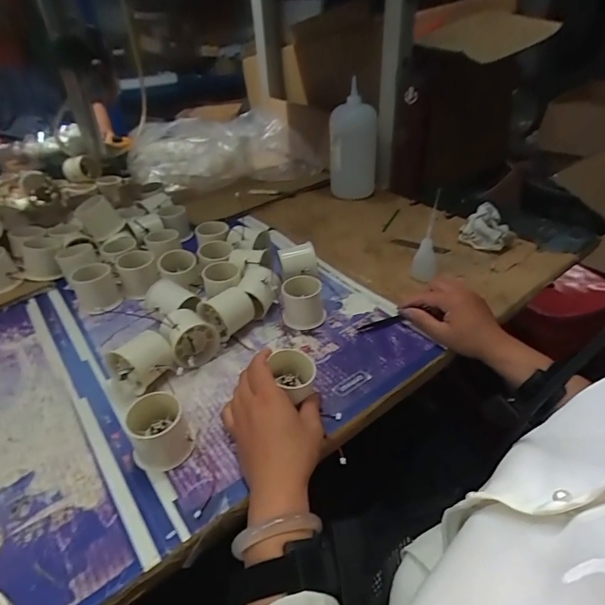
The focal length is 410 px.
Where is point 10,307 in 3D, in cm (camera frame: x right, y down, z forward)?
(-40.8, 0.8, 57.3)

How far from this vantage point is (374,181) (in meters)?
0.879

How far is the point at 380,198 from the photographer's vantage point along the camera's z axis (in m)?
0.878

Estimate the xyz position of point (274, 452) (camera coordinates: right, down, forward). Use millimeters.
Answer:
(-23, 120, 329)

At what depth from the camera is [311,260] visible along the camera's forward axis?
620 mm

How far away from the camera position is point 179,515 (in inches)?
13.64

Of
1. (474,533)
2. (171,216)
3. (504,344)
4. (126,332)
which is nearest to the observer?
(474,533)

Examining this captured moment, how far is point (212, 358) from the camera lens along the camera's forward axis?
1.646 feet

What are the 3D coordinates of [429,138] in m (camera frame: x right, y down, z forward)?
(0.284, -0.369, 0.919)

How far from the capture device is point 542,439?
10.61 inches

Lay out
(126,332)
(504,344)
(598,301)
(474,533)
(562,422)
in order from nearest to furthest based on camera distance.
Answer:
1. (474,533)
2. (562,422)
3. (504,344)
4. (126,332)
5. (598,301)

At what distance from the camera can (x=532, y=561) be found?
0.199m

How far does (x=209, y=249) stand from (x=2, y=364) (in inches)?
11.48

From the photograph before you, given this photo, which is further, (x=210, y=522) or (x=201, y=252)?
(x=201, y=252)

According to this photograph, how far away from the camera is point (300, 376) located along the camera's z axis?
1.446ft

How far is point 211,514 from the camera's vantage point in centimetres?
34.6

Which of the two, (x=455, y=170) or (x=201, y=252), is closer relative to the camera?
(x=201, y=252)

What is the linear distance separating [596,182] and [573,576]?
5.321 ft

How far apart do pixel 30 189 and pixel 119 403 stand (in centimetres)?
53.9

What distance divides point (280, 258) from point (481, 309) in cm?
28.0

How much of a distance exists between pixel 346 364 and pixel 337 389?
1.56 inches

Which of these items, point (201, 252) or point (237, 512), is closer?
point (237, 512)

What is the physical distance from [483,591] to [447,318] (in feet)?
1.055
